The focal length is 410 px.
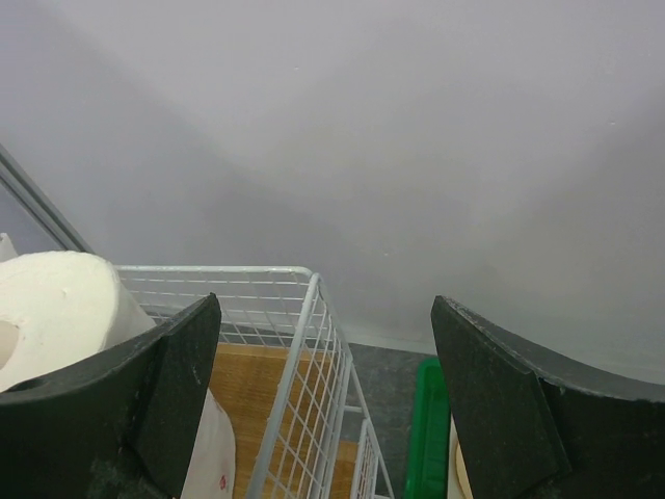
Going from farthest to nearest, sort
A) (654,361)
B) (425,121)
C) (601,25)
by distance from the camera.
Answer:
1. (654,361)
2. (425,121)
3. (601,25)

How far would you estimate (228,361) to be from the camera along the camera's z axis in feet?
0.816

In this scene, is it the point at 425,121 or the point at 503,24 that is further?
the point at 425,121

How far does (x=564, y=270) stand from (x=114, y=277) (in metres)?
0.524

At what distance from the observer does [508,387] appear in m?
0.087

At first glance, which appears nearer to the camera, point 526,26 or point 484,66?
point 526,26

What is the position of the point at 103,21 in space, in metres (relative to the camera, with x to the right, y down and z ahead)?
(-0.252, -0.254, 0.445)

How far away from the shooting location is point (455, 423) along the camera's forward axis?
123mm

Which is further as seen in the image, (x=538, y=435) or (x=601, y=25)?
(x=601, y=25)

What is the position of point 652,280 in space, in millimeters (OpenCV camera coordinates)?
(387, 36, 483)

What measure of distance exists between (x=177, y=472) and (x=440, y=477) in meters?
0.530

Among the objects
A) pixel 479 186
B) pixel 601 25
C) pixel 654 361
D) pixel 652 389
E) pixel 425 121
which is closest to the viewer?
pixel 652 389

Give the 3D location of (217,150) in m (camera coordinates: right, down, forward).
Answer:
(-0.147, -0.131, 0.529)

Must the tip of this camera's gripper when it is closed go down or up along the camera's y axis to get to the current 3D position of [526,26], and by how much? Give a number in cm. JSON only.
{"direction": "up", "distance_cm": 20.9}

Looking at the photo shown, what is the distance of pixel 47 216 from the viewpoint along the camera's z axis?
28.36 inches

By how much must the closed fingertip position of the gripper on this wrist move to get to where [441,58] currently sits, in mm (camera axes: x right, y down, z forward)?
(105, -199, 226)

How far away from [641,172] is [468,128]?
173 millimetres

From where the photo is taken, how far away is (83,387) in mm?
71

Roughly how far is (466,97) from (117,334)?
0.374 m

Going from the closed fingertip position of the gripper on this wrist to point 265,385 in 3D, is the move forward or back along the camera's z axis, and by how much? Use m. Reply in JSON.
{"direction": "forward", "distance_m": 0.083}

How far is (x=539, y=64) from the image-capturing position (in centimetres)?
35.5

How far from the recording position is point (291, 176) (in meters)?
0.526

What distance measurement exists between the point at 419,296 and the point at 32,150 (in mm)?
647

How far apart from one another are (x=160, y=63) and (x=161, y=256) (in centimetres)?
38.0

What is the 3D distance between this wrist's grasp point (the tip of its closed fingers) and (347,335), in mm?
604

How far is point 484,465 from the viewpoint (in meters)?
0.100

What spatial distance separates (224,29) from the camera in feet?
1.360
